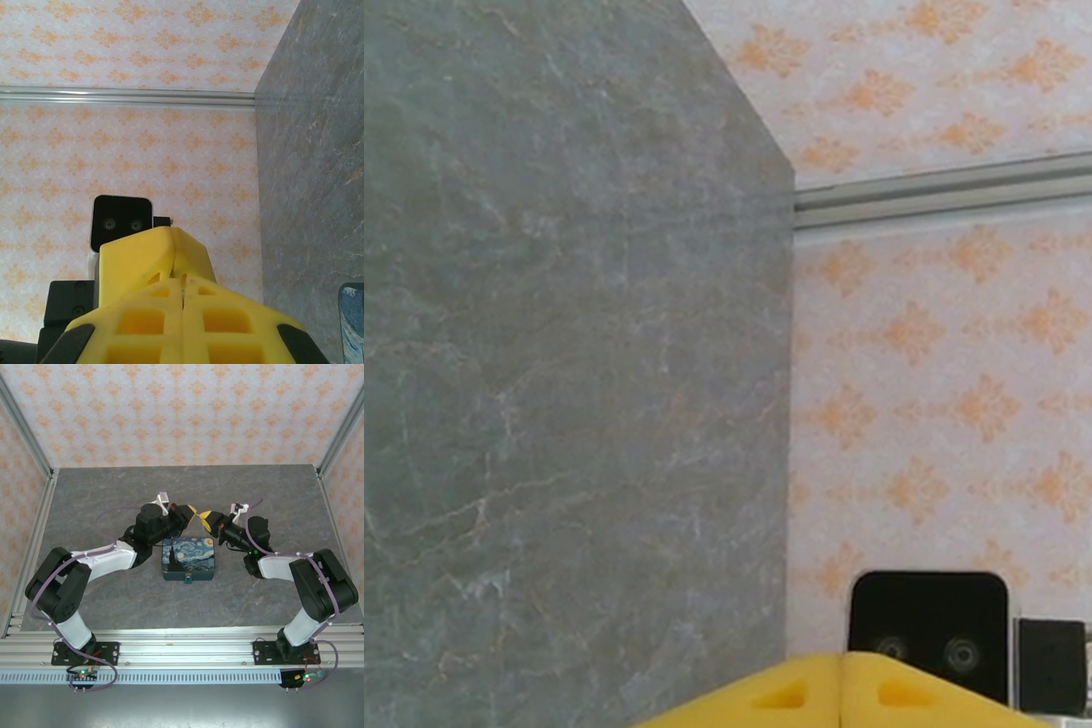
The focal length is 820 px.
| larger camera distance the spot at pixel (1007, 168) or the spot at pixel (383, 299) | The spot at pixel (1007, 168). |
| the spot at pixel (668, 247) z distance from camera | 49 cm. |
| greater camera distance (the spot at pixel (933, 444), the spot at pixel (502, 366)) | The spot at pixel (933, 444). |
